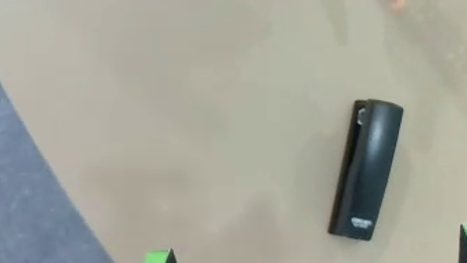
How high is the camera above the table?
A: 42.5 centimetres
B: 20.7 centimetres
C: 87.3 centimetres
A: 42.5 centimetres
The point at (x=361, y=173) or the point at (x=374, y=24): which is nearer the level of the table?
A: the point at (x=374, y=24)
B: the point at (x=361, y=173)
A: the point at (x=374, y=24)
